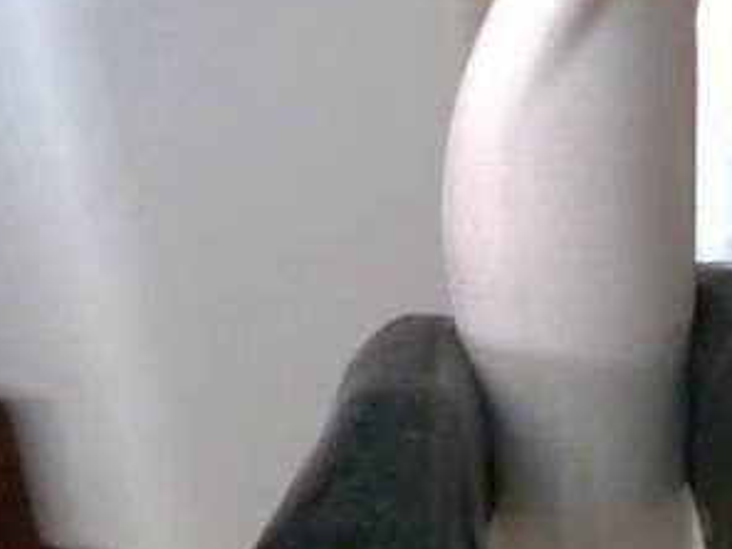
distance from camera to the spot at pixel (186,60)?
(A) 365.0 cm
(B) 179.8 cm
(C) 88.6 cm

(C) 88.6 cm

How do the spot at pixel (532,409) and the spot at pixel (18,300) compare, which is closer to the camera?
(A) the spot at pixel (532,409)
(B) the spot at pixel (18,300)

(A) the spot at pixel (532,409)

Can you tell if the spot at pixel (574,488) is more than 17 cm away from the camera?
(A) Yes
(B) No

(B) No

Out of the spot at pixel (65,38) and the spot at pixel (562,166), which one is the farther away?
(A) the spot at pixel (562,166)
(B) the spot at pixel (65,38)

(B) the spot at pixel (65,38)

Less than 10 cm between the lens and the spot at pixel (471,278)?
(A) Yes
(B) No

(A) Yes

